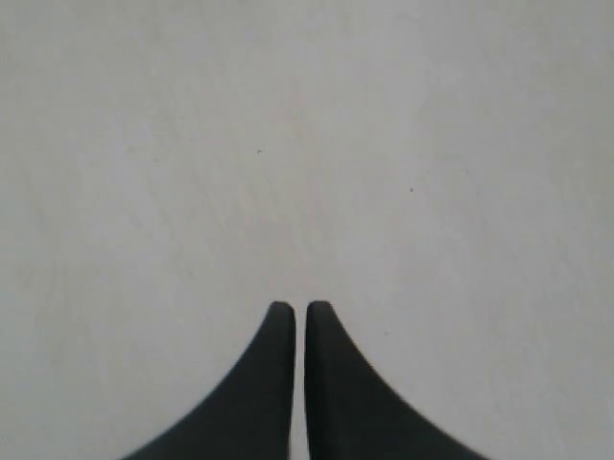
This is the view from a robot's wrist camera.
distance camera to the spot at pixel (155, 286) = 6.6 inches
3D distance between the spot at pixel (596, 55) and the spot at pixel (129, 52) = 6.0 inches
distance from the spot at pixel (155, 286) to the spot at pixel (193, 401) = 1.7 inches
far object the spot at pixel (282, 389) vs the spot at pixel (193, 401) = the spot at pixel (193, 401)
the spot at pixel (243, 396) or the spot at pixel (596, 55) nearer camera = the spot at pixel (243, 396)
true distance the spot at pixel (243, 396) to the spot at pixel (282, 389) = 0.3 inches
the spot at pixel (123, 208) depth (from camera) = 6.4 inches
